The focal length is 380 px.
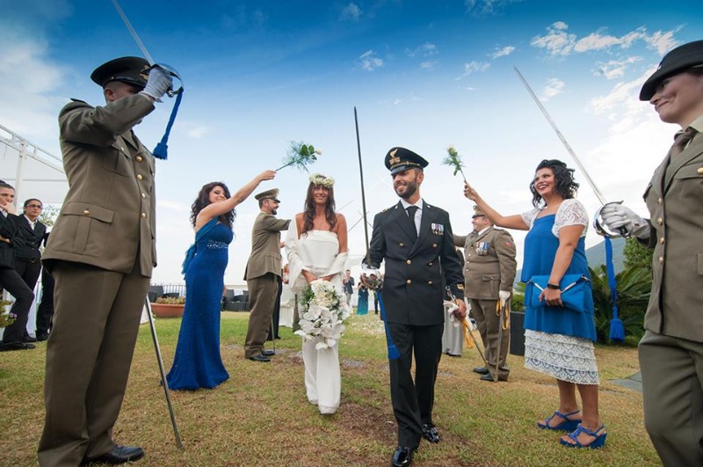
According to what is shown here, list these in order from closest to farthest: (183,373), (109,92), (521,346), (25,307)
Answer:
1. (109,92)
2. (183,373)
3. (25,307)
4. (521,346)

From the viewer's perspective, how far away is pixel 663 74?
78.3 inches

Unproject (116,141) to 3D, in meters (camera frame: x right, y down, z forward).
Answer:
(-1.69, -0.66, 2.70)

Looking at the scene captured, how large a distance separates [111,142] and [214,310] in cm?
283

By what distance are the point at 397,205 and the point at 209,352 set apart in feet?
9.86

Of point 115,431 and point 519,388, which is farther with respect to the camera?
point 519,388

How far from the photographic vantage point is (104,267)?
2459 millimetres

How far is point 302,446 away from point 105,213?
226 centimetres

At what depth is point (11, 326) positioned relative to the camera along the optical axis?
20.6 ft

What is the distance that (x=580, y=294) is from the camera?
133 inches

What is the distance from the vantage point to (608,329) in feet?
29.5

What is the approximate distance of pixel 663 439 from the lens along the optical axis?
179 centimetres

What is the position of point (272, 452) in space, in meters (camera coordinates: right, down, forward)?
(-0.59, 1.65, 2.83)

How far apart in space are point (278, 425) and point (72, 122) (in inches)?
113

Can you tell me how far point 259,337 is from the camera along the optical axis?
243 inches

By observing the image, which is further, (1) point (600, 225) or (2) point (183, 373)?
(2) point (183, 373)

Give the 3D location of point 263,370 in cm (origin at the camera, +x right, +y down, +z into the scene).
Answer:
(-126, 196, 538)

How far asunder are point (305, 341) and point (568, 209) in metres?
2.97

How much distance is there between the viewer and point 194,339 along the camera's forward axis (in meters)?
4.60

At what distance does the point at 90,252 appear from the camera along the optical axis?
2.41 metres

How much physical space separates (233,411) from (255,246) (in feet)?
10.9

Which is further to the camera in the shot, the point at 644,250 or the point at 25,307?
the point at 644,250

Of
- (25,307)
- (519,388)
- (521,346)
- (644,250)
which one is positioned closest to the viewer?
(519,388)
